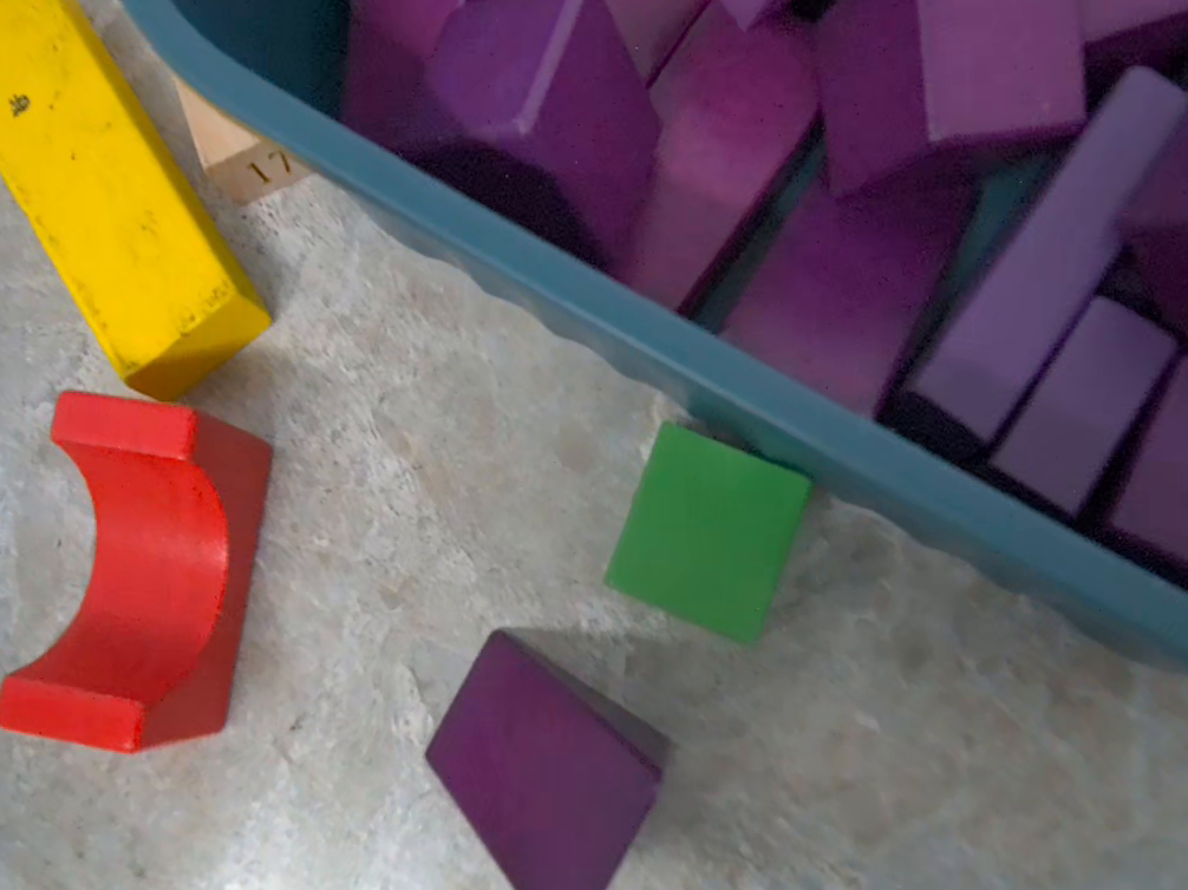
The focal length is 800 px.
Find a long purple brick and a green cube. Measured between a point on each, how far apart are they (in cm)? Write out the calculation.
Long purple brick: pixel (953, 405), depth ≈ 12.1 cm
Green cube: pixel (709, 534), depth ≈ 13.7 cm
Offset across the image ≈ 3.9 cm
Depth offset = 13.7 - 12.1 = 1.6 cm
Straight-line distance = √(offset across the image² + depth offset²) = √(3.9² + 1.6²) = 4.2 cm
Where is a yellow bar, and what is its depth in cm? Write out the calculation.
Location: (167, 298)
Opposite edges: (28, 217), (159, 136)
Size in the image = √((159 - 28)² + (217 - 136)²) = 154 px
Actual size ≈ 3.0 cm
Distance from the camera = focal length · actual size / size in the image = 800 · 3.0 / 154 = 15.6 cm
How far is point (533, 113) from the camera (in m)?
0.117
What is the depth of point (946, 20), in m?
0.122
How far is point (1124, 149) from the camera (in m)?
0.120
